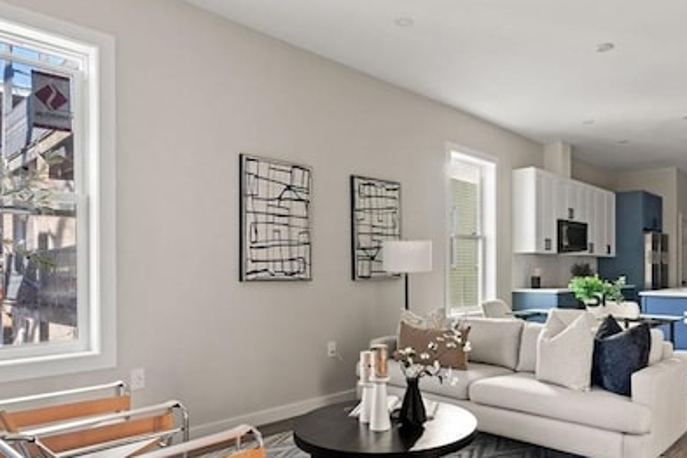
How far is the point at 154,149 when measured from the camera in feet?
12.2

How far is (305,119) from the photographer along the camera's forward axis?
453 cm

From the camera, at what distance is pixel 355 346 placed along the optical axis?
476 centimetres

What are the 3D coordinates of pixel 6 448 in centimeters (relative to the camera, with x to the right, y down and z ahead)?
(-90, 60, 164)

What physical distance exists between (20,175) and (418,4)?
2488mm

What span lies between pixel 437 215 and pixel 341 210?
1.27 m

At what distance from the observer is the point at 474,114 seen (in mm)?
5998

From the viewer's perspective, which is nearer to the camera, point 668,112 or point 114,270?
point 114,270

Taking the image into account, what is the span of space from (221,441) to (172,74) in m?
2.51

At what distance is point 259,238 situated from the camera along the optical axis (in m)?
4.15

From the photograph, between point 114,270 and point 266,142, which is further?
point 266,142

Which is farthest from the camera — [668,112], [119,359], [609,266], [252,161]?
[609,266]

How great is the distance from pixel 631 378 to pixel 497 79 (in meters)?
3.03

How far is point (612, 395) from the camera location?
9.13 ft

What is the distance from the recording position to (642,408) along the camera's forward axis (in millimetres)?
2600

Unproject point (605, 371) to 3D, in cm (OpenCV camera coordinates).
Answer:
(144, 78, 288)

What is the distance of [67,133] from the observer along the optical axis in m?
3.50

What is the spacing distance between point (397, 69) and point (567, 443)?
10.7 feet

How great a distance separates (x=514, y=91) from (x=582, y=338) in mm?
2950

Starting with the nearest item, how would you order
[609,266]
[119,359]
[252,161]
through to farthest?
[119,359] → [252,161] → [609,266]

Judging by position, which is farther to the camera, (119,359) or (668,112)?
(668,112)

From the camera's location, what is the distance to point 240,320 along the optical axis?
4.03 metres

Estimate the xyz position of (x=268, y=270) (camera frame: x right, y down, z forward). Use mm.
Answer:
(-523, 305, 4183)
